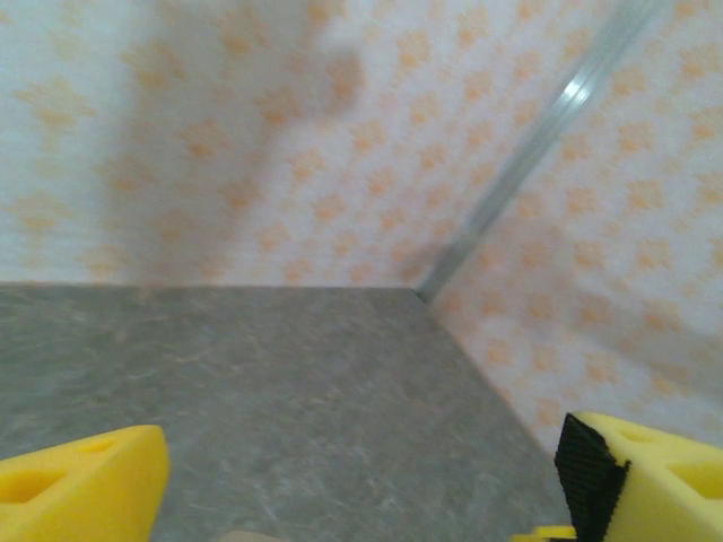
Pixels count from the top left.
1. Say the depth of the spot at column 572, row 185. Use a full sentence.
The spot at column 572, row 185 lies at roughly 765 millimetres from the camera.
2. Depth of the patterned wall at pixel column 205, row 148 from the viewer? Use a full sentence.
The patterned wall at pixel column 205, row 148 lies at roughly 518 millimetres from the camera.
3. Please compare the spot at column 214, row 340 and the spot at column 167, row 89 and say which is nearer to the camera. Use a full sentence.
The nearer to the camera, of the spot at column 214, row 340 and the spot at column 167, row 89, is the spot at column 167, row 89.
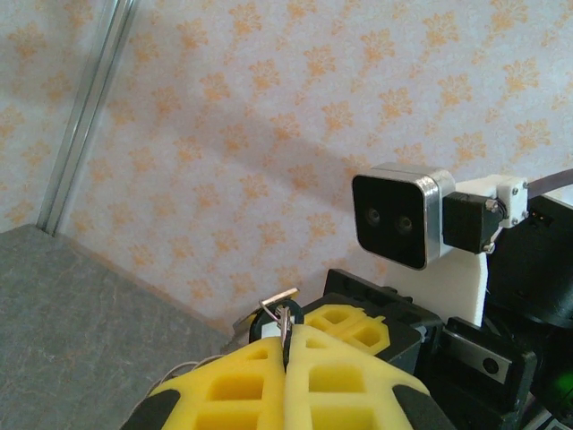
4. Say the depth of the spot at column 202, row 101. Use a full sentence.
The spot at column 202, row 101 lies at roughly 625 millimetres from the camera.
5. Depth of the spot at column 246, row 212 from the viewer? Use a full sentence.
The spot at column 246, row 212 lies at roughly 670 millimetres from the camera.
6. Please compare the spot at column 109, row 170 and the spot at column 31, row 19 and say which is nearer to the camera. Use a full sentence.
The nearer to the camera, of the spot at column 109, row 170 and the spot at column 31, row 19, is the spot at column 31, row 19.
